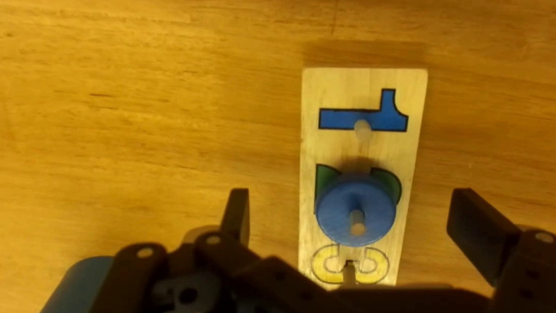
[INFO] depth of the wooden stand located at (360, 81) (m): 0.160
[INFO] sensor-to-spot at (406, 120) distance (m): 0.164
[INFO] distance camera to the spot at (248, 24) (m): 0.167
[INFO] dist the wooden stand located at (360, 81) to the spot at (131, 8) (m): 0.106
